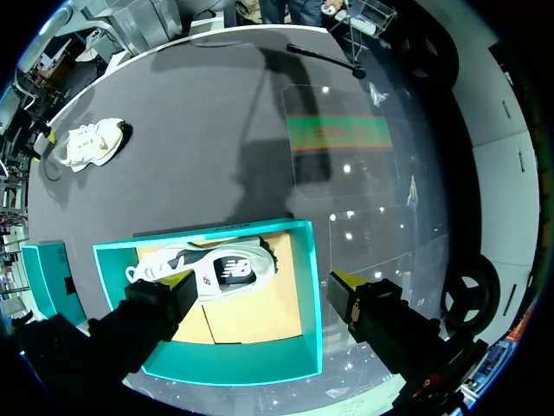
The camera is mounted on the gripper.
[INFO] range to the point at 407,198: 15.8 inches
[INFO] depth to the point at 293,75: 15.2 inches
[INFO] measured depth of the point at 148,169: 13.8 inches
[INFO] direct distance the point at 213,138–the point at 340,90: 13.9 inches
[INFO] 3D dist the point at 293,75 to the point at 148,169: 16.8 inches
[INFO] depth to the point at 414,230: 15.8 inches
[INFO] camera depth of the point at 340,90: 15.5 inches
